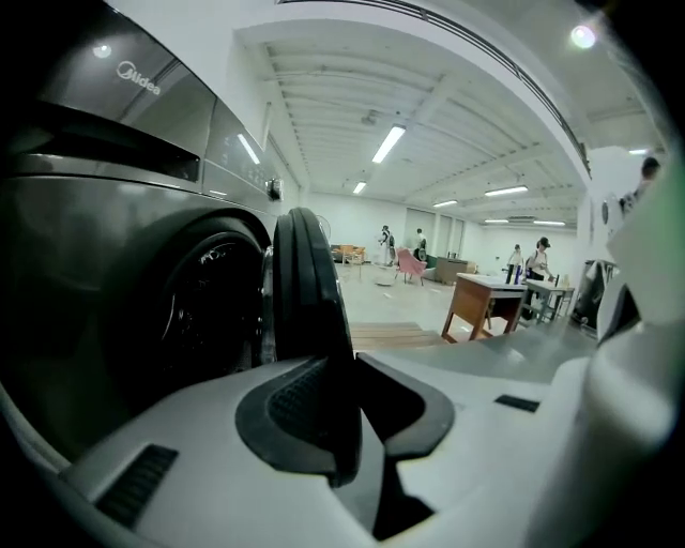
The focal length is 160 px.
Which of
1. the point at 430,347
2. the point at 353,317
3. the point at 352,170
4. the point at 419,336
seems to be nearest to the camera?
the point at 430,347

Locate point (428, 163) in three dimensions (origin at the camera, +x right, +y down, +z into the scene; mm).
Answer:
(2044, -2615, 3118)

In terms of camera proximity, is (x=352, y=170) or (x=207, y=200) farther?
(x=352, y=170)

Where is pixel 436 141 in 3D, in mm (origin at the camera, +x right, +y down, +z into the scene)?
(1741, -2447, 2247)

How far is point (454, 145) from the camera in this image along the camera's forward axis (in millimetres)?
2170

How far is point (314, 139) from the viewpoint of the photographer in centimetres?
274.7

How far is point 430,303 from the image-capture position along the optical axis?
9.080 feet

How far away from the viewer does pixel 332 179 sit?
5138 millimetres

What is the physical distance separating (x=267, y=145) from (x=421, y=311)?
372.6 cm

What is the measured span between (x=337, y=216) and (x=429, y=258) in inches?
157.72

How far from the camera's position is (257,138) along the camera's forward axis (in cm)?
149.0

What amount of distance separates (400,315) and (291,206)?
13.435 feet

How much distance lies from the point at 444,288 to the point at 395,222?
317.6 centimetres

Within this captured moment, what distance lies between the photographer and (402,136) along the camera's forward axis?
7.630 ft

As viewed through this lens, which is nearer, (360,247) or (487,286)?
(487,286)

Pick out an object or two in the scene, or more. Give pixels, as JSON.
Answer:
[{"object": "door", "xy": [309, 280]}]

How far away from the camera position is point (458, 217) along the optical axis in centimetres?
557.0

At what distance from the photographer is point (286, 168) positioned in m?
3.396
